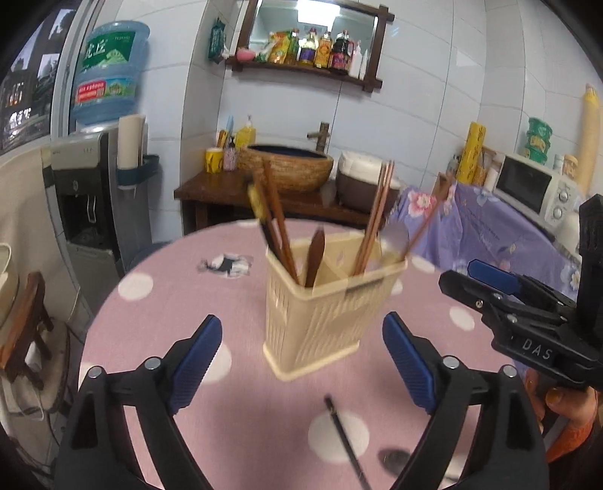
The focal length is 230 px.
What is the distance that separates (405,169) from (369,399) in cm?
124.5

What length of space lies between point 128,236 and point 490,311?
983 millimetres

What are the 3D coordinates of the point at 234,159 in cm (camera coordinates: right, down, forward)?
(-31.6, -43.5, 98.3)

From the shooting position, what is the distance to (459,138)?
1037 mm

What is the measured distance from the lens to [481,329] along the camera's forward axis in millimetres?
371

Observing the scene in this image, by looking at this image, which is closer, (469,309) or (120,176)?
(469,309)

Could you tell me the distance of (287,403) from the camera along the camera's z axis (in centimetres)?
22.8

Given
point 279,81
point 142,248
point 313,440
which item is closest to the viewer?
point 313,440

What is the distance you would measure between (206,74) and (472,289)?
1079 mm

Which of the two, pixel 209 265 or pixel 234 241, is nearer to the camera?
pixel 209 265

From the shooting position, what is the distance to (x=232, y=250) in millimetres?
472

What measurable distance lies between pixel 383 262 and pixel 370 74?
1100 millimetres

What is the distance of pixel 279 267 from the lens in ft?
0.64

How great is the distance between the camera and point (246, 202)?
30.32 inches

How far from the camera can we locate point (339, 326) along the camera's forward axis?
233 mm

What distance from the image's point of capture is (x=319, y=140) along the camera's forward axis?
3.319ft

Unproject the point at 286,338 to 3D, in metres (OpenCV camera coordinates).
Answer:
(-0.015, 0.083, 0.212)

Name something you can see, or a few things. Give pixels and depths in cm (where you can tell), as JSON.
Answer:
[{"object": "white microwave", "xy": [535, 192]}, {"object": "thin dark chopstick", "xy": [344, 440], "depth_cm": 19.0}, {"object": "cream slatted plastic utensil basket", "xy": [325, 312], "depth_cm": 19.9}, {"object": "blurred metal spoon", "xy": [396, 236], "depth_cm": 24.9}, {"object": "woven basin bowl", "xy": [291, 169], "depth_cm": 75.0}, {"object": "blue water-cooler bottle", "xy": [107, 72]}]
